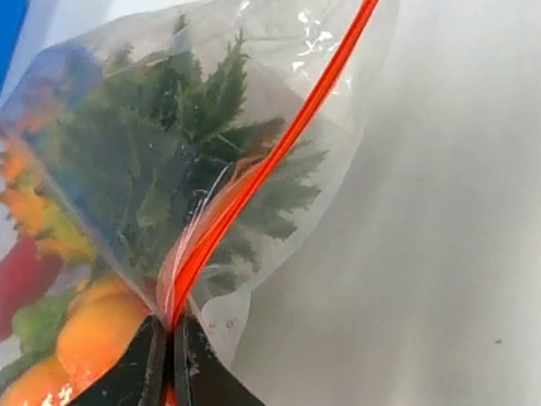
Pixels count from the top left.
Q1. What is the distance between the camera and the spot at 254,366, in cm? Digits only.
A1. 28

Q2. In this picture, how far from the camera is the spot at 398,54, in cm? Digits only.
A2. 29

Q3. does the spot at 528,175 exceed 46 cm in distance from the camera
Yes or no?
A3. no

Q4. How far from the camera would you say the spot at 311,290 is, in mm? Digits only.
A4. 275

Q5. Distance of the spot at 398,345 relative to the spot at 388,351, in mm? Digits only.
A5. 5

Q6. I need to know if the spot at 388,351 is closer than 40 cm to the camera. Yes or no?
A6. yes

